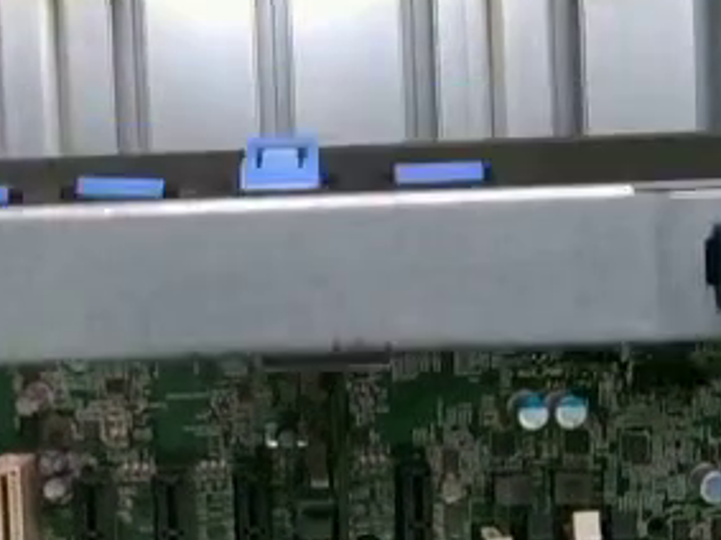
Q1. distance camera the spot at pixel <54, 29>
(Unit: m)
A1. About 0.271 metres.

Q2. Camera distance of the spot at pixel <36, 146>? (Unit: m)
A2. About 0.271 metres.

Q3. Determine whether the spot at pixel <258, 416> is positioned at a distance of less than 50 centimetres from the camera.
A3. Yes.

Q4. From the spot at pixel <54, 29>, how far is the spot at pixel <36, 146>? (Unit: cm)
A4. About 3.3 centimetres.

